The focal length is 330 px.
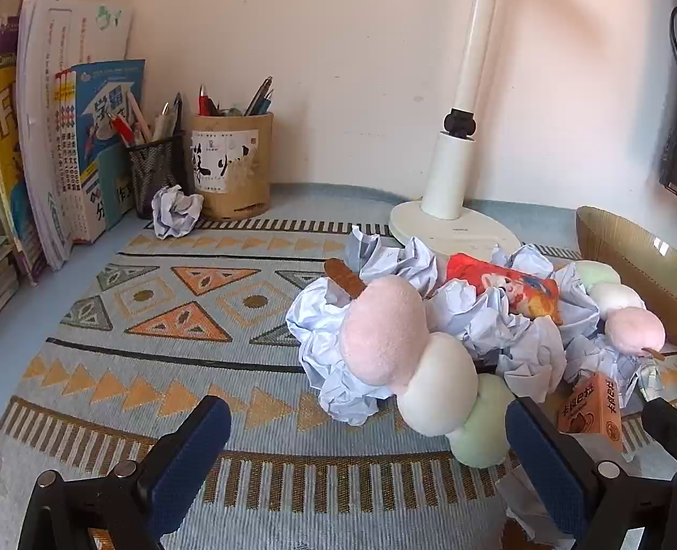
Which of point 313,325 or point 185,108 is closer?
point 313,325

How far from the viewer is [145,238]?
32.3cm

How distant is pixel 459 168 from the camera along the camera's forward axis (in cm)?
34.3

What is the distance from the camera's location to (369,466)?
14.2cm

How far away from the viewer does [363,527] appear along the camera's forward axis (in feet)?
0.37

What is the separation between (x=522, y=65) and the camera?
333 millimetres

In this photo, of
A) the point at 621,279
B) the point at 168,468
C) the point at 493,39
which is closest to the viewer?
the point at 168,468

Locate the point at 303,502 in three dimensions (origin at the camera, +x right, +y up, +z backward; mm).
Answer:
(-18, -103, -123)

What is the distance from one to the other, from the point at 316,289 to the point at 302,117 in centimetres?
30.5

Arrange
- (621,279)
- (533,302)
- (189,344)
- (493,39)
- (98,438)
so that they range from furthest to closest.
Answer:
(493,39) → (621,279) → (189,344) → (533,302) → (98,438)

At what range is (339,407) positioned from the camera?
0.15 metres

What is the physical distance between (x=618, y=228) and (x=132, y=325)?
1.967 ft

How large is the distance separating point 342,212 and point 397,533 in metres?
0.35

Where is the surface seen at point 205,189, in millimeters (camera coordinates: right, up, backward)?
(-152, 99, -345)

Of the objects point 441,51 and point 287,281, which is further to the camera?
point 441,51

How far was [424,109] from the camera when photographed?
382 millimetres

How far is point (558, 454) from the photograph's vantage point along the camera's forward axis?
2.38 inches

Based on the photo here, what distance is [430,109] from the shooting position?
0.38m

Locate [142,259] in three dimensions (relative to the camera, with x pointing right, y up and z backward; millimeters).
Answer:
(-198, 20, -289)

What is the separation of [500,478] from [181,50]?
544 millimetres

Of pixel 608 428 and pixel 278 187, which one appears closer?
pixel 608 428

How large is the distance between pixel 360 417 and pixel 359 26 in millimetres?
419

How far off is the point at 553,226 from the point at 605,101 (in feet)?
0.79
